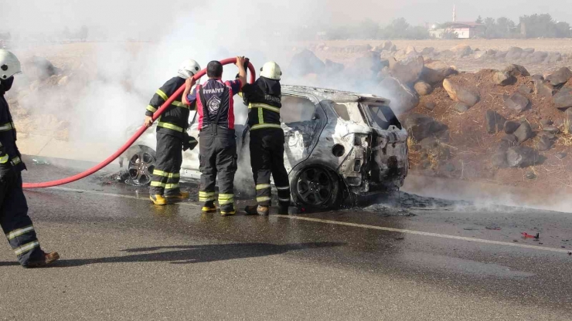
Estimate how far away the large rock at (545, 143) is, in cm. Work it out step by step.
Opposite edges: (535, 142), (553, 142)
Actual size ≈ 33.9 cm
Apparent size = 553 − 535 = 18 px
Focal length ≈ 690 px
Distance = focal length × actual size / apparent size = 690 × 33.9 / 18 = 1299.5 cm
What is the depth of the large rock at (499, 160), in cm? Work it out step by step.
Opposite edges: (499, 150), (499, 167)
Actual size ≈ 30.4 cm
Apparent size = 167 − 150 = 17 px
Distance = focal length × actual size / apparent size = 690 × 30.4 / 17 = 1233.9 cm
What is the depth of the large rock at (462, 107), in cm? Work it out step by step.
Opposite edges: (453, 107), (469, 107)
Actual size ≈ 33.4 cm
Apparent size = 469 − 453 = 16 px
Distance = focal length × actual size / apparent size = 690 × 33.4 / 16 = 1440.4 cm
